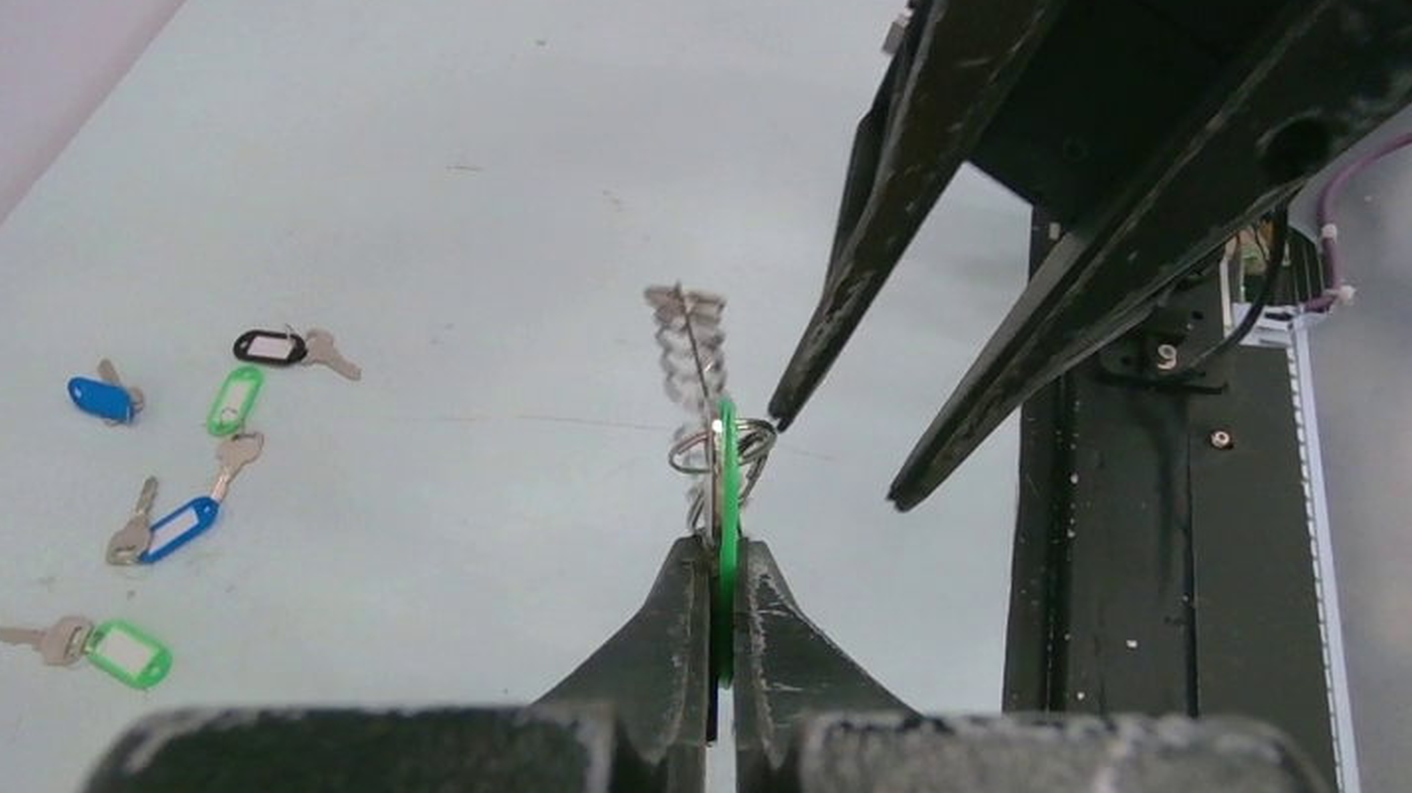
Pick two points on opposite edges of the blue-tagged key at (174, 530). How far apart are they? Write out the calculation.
Actual size ≈ 4.4 cm
Edges: (145, 549), (217, 504)
Size in the image = √((217 − 145)² + (549 − 504)²) = 85 px
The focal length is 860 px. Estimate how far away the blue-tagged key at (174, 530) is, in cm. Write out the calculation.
Distance = focal length × actual size / size in the image = 860 × 4.4 / 85 = 44.5 cm
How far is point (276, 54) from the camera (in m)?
0.67
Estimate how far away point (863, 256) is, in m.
0.14
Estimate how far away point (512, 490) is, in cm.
47.2
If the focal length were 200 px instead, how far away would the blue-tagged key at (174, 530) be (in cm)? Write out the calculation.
Distance = focal length × actual size / size in the image = 200 × 4.4 / 85 = 10.4 cm
